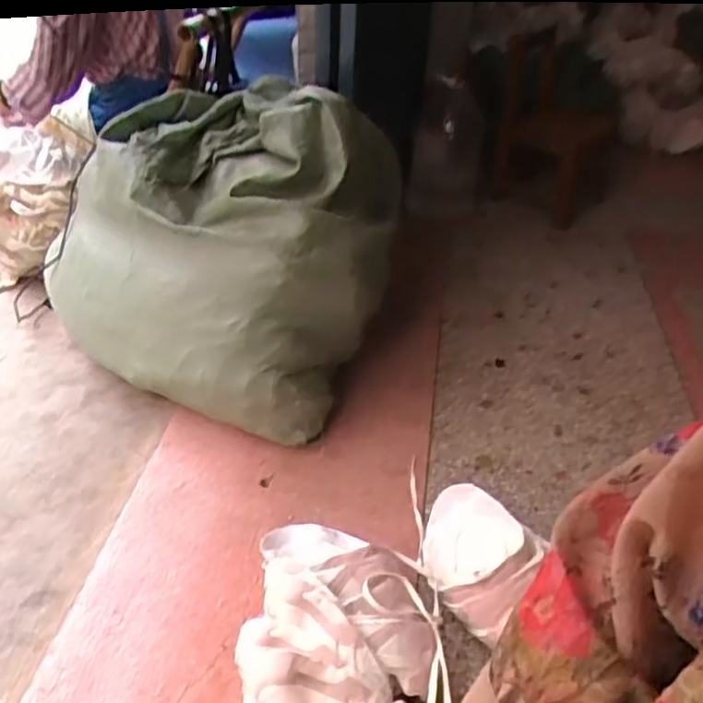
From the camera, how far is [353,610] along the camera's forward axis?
2.754 ft

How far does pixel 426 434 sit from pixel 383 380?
0.499 ft

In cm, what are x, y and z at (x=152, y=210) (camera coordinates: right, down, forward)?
(-35.4, -25.0, 116.3)

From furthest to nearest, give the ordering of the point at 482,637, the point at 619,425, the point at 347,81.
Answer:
the point at 619,425
the point at 347,81
the point at 482,637

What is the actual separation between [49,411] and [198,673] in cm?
66.6

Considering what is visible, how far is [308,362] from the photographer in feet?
4.214

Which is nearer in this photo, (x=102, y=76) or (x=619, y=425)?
(x=619, y=425)

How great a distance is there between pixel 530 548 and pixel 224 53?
1.204 metres

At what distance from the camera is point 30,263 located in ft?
5.328

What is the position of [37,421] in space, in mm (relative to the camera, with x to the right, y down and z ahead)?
(-630, 140, 1311)

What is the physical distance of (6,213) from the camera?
59.39 inches

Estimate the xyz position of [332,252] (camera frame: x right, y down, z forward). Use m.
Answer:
(-0.035, -0.185, 1.223)

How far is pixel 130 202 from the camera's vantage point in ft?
3.830

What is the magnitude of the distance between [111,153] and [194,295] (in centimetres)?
34.0

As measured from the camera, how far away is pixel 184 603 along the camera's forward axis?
988mm

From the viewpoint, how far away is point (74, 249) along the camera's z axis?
1.279 metres

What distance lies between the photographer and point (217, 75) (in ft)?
4.940

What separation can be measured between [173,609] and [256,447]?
0.336 meters

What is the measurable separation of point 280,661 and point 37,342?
1098 millimetres

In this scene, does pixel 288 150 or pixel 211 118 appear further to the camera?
pixel 211 118

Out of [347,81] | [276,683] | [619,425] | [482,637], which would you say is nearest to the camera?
[276,683]

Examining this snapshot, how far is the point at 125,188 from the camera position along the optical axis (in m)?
1.172

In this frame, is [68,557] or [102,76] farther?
[102,76]
